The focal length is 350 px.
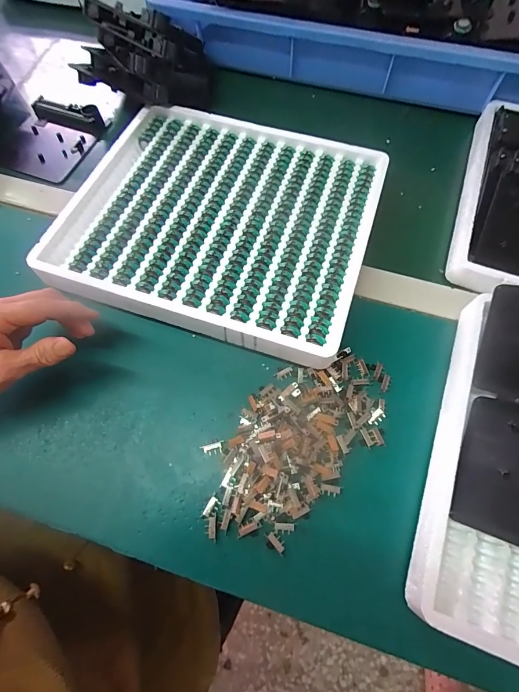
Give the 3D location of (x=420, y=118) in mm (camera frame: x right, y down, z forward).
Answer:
(229, -325, 504)

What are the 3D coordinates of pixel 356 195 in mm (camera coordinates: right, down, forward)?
(112, -174, 409)

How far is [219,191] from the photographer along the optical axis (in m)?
0.410

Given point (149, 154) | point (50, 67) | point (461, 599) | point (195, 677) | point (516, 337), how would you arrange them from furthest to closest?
point (50, 67) → point (149, 154) → point (195, 677) → point (516, 337) → point (461, 599)

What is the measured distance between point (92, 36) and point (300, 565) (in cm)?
83.3

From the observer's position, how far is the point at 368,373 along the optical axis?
0.348m

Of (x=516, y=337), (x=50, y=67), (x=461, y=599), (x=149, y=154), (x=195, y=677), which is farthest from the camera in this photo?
(x=50, y=67)

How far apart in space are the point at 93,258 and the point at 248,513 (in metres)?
0.291

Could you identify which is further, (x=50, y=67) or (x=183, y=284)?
(x=50, y=67)

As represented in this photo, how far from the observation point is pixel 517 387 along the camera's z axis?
298mm

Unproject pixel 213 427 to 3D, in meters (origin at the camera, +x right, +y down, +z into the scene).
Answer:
(-0.043, 0.076, 0.332)

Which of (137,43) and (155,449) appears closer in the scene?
(155,449)

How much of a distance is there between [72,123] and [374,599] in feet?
2.157

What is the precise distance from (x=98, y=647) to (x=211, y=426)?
20.2cm

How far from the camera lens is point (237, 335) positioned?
1.078 feet

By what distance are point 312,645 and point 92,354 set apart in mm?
941

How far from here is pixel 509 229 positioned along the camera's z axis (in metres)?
0.368

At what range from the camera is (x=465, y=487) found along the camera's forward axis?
0.922 feet

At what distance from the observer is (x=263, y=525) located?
11.68 inches

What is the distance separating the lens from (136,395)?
0.346m

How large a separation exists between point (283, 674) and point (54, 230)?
1.070 meters

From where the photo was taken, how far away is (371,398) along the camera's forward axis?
0.338 metres

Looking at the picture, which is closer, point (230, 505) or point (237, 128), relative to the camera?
point (230, 505)
